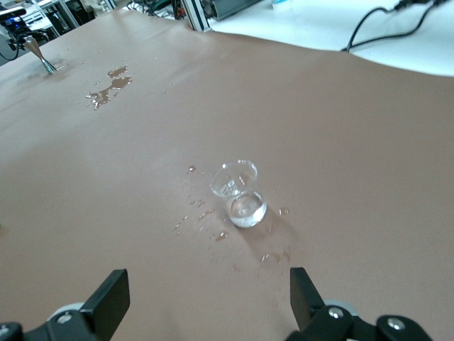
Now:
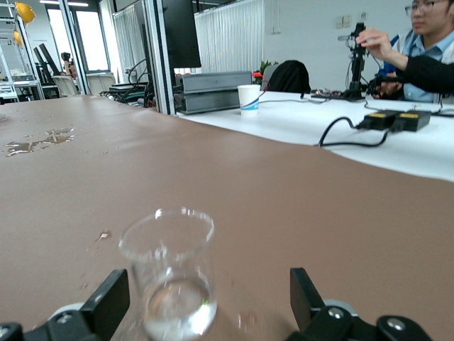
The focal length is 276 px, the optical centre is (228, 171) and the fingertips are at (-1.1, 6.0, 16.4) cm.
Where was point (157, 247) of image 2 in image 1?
[229, 181]
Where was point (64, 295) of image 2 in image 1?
[184, 208]
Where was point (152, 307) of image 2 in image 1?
[233, 210]
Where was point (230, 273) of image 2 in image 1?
[273, 187]
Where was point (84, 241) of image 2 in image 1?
[181, 174]
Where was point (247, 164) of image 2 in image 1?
[281, 86]
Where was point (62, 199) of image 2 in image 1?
[153, 144]
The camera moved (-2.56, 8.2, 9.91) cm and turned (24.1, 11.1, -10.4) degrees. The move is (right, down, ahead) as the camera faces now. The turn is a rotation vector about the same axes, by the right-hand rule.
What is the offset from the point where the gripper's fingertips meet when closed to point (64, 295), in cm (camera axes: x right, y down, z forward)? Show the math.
In image 1: (184, 208)
Lens distortion: small
Corrected for the turn = (184, 208) rotated by (-24.1, -11.1, 10.4) degrees = (94, 331)
Disparity in y = 331 - 295 = 36 px
Pixels from centre = 331 - 171 = 160 px
Depth = (focal length * move down - pixels from centre * move ahead) / disparity = (276 * 8.2 - 160 * 9.91) / 36 = (2263.2 - 1585.6) / 36 = 677.6 / 36 = 18.8 cm
Right of the camera ~ -11.4 cm
Down from the camera ~ 8.5 cm
From the fingertips = (right, down, depth) - fingertips = (-11.4, 8.5, 18.8) - (-1.1, 6.0, 16.4) = (-10.3, 2.5, 2.4) cm
Would the fingertips close on that exact spot? no
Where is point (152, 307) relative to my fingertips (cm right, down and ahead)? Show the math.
In image 1: (233, 210)
Lens distortion: small
Corrected for the turn = (233, 210) rotated by (-24.1, -11.1, 10.4) degrees = (154, 341)
Disparity in y = 341 - 307 = 34 px
Pixels from centre = 341 - 171 = 170 px
Depth = (focal length * move down - pixels from centre * move ahead) / disparity = (276 * 8.2 - 170 * 9.91) / 34 = (2263.2 - 1684.7) / 34 = 578.5 / 34 = 17.0 cm
Right of the camera = (x - centre x) * depth / focal length = (152 - 228) * 17.0 / 276 = -4.7 cm
Down from the camera = (y - centre y) * depth / focal length = (307 - 171) * 17.0 / 276 = 8.4 cm
From the fingertips = (right, down, depth) - fingertips = (-4.7, 8.4, 17.0) - (-1.1, 6.0, 16.4) = (-3.6, 2.4, 0.6) cm
Would the fingertips close on that exact spot? no
